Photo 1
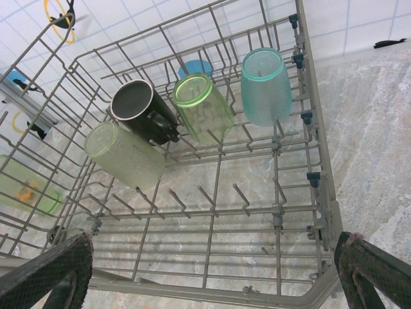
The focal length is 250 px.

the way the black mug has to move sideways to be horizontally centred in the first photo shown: right.
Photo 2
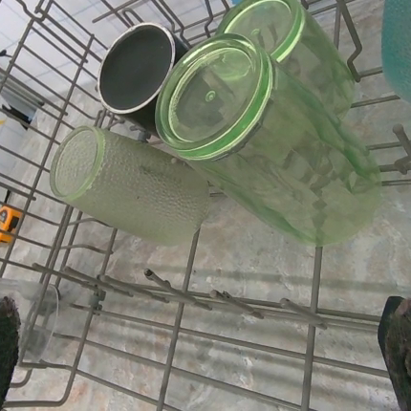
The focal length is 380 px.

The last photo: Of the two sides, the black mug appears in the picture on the left.
